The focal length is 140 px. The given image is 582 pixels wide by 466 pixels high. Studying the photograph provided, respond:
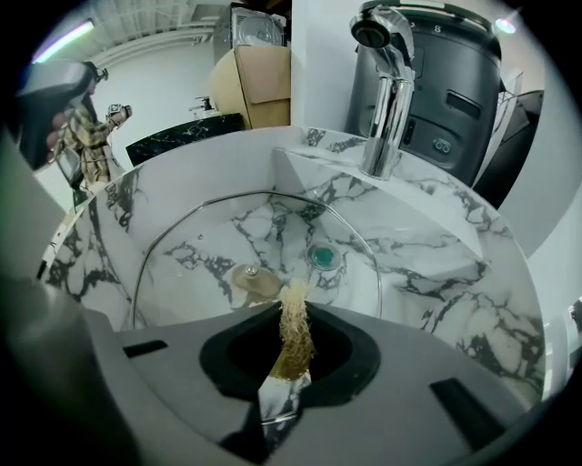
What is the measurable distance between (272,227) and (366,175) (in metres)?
0.190

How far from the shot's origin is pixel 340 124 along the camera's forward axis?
25.48 inches

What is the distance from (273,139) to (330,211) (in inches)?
7.28

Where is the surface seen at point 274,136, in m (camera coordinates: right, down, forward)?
(-0.037, -0.197, 0.240)

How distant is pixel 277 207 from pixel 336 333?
28.8cm

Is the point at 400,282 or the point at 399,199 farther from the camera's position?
the point at 400,282

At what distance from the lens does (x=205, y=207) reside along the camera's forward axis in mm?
234

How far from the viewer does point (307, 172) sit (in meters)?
0.222

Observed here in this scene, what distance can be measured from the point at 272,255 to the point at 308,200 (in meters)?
0.121

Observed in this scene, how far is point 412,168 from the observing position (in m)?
0.154

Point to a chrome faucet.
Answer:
(386, 86)

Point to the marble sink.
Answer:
(436, 245)

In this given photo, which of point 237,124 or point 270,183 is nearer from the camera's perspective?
point 270,183

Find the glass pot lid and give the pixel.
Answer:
[191, 251]

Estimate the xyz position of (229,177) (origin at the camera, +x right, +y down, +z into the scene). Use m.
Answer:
(-0.118, -0.106, 0.234)

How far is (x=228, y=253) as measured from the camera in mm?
225

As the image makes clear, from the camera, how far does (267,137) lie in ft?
0.770

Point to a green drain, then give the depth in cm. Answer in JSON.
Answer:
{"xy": [323, 257], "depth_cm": 22.9}

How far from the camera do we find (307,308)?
3.70 inches

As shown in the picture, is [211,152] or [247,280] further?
[211,152]

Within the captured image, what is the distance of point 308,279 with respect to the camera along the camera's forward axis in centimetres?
19.9
